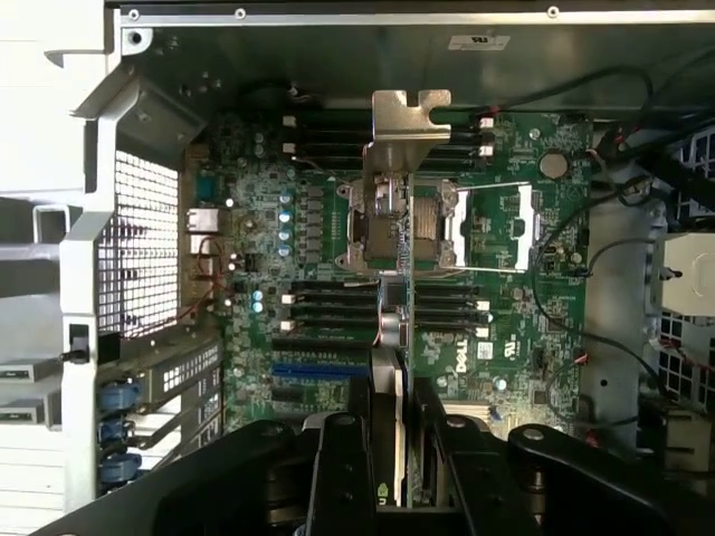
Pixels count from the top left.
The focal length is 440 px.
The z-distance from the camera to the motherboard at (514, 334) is 34.1 cm.
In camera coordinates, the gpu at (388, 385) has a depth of 14.3 cm.
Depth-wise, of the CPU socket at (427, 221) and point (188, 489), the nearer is point (188, 489).
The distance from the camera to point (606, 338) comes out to 32.2 cm.
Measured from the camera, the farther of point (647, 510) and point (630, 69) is point (630, 69).
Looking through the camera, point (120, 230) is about 24.6 cm away.
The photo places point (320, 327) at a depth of 35.2 cm.
